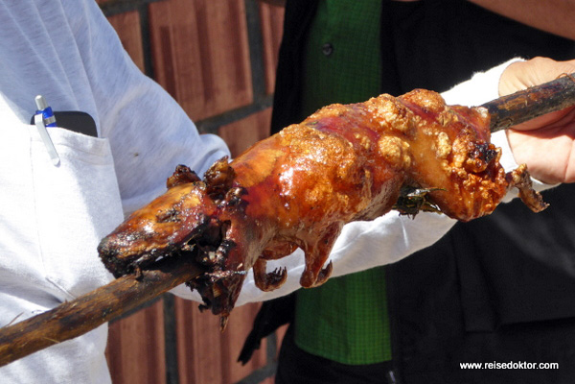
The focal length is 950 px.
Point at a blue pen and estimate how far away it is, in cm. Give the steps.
Position in the image: (43, 123)
Edge pixels: (38, 95), (54, 164)
Size in the image = √((54 - 38)² + (164 - 95)²) = 71 px
True size ≈ 5.3 cm
Distance = focal length × true size / size in the image = 950 × 5.3 / 71 = 70.9 cm
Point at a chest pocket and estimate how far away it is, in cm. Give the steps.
Position in the image: (74, 208)
Edge pixels: (72, 132), (74, 297)
Size in the image = √((74 - 72)² + (297 - 132)²) = 165 px
True size ≈ 12.4 cm
Distance = focal length × true size / size in the image = 950 × 12.4 / 165 = 71.4 cm
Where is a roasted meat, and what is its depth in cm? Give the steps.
Position in the image: (317, 193)
Edge pixels: (103, 258), (486, 139)
Size in the image = √((486 - 103)² + (258 - 139)²) = 401 px
True size ≈ 27.4 cm
Distance = focal length × true size / size in the image = 950 × 27.4 / 401 = 64.9 cm
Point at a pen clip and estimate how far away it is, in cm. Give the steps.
Position in the image: (46, 138)
Edge pixels: (36, 113), (57, 165)
Size in the image = √((57 - 36)² + (165 - 113)²) = 56 px
True size ≈ 4.1 cm
Distance = focal length × true size / size in the image = 950 × 4.1 / 56 = 69.6 cm
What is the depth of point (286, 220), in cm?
62.6
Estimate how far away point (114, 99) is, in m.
0.82
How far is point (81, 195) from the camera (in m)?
0.72
